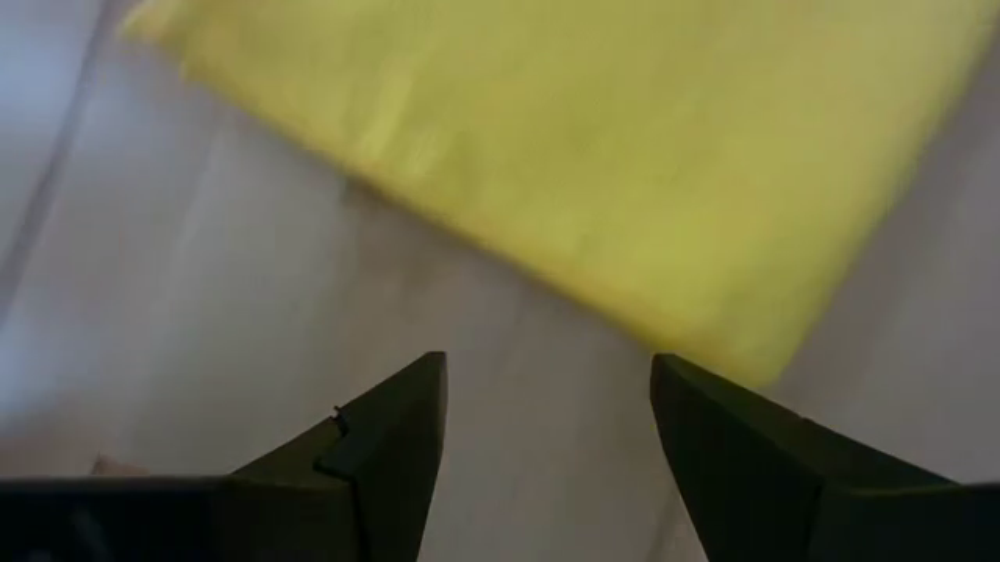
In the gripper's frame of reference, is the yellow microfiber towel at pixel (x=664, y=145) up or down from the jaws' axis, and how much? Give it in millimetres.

up 44 millimetres

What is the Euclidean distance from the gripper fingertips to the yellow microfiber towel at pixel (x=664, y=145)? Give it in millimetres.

roughly 76 millimetres

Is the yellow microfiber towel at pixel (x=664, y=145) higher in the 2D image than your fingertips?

yes

